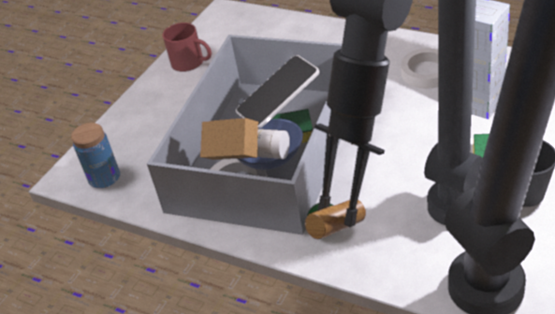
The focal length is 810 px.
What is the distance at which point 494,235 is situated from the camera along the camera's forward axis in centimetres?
107.5

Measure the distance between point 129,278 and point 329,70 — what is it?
1275 mm

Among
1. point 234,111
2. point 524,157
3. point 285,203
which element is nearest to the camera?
point 524,157

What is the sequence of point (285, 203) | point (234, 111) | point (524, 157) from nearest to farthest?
point (524, 157) < point (285, 203) < point (234, 111)

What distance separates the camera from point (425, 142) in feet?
4.839

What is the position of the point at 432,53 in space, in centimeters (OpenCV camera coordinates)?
(31.6, -21.0, 163.5)

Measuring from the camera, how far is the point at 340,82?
92.7 cm

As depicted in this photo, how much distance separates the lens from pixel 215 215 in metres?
1.391

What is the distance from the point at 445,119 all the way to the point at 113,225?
63.1 cm

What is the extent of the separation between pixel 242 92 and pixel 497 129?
741 mm

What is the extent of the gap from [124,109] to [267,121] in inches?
14.16

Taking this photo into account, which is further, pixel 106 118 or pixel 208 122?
pixel 106 118

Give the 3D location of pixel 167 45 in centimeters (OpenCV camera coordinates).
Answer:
(-23.0, -23.5, 170.8)

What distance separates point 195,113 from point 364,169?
58.7 cm

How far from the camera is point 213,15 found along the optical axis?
1.896m

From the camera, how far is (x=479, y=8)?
1393 mm

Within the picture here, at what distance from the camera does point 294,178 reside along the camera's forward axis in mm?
1279

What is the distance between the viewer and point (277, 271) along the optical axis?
1.309m

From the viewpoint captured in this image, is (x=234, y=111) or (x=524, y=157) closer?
(x=524, y=157)

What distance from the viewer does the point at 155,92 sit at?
1.704 metres

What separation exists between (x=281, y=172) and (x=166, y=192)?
213 millimetres

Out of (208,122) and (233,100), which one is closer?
(208,122)

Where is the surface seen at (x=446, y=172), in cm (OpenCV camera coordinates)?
(26.4, 2.4, 125.5)
